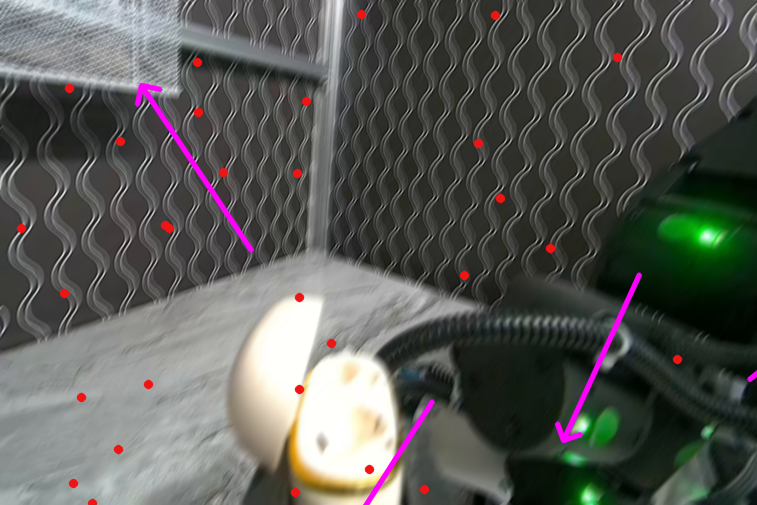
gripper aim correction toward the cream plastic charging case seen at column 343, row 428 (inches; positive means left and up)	(+0.0, +1.0)
